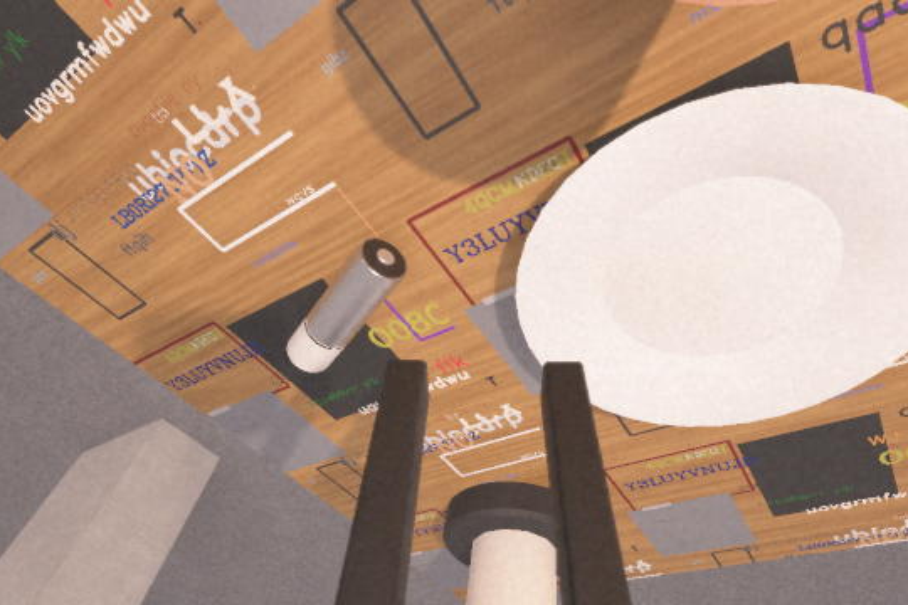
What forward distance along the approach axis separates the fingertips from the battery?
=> Approx. 8.8 centimeters
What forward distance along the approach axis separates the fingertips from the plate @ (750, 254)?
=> Approx. 9.1 centimeters
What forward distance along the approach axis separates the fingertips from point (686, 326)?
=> Approx. 9.4 centimeters
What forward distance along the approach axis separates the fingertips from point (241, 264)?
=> Approx. 11.3 centimeters
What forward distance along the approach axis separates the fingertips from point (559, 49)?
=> Approx. 9.7 centimeters
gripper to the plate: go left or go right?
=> Right
